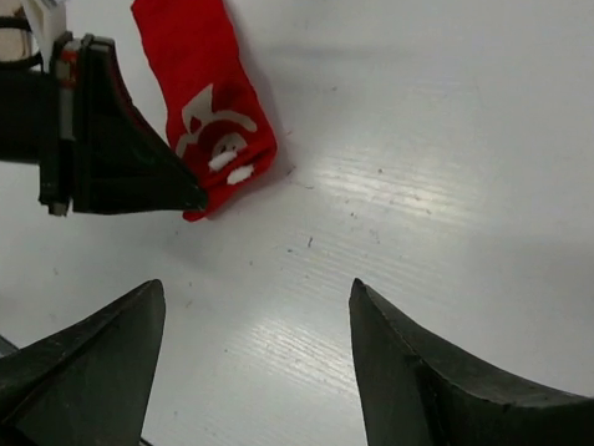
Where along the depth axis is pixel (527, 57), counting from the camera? 11.0 inches
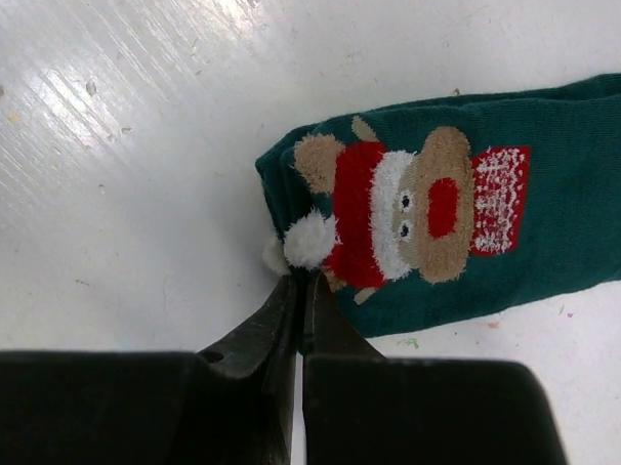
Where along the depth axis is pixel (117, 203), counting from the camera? 5.2 inches
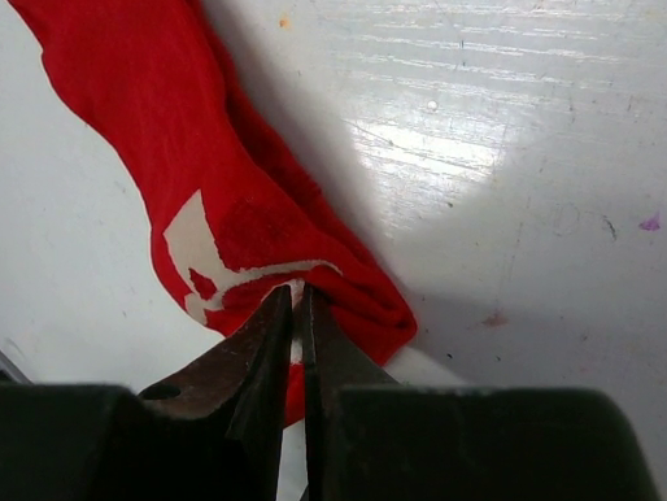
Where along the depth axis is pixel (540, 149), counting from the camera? 4.1 inches
